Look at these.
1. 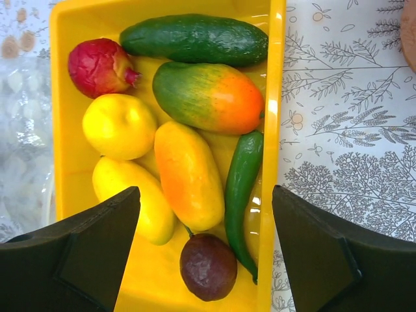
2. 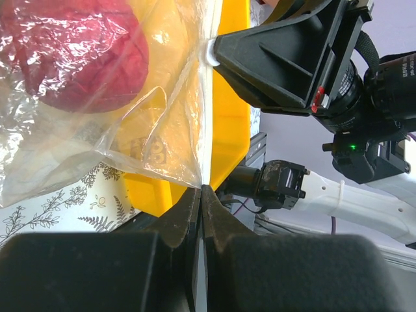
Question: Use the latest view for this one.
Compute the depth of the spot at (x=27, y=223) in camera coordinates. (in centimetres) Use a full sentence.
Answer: From the lens, the spot at (x=27, y=223) is about 18.7 centimeters away.

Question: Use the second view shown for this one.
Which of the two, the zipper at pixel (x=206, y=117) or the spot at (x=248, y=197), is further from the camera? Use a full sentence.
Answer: Ranking the zipper at pixel (x=206, y=117) and the spot at (x=248, y=197) by depth, the farther comes out as the spot at (x=248, y=197).

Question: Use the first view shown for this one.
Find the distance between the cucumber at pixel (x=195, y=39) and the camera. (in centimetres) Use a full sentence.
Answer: The picture puts the cucumber at pixel (x=195, y=39) at a depth of 23.7 centimeters.

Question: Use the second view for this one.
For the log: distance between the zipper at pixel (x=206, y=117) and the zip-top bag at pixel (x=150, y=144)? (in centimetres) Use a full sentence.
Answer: The straight-line distance between the zipper at pixel (x=206, y=117) and the zip-top bag at pixel (x=150, y=144) is 3.8 centimeters.

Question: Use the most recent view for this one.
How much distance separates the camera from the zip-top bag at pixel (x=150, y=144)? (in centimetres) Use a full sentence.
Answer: The zip-top bag at pixel (x=150, y=144) sits 15.5 centimeters from the camera.

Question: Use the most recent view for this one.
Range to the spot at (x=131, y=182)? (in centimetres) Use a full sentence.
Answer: The picture puts the spot at (x=131, y=182) at a depth of 25.9 centimeters.

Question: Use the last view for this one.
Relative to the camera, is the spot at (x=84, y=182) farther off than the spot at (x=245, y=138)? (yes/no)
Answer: No

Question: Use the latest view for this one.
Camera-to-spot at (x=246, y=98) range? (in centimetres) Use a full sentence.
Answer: From the lens, the spot at (x=246, y=98) is about 21.0 centimeters away.

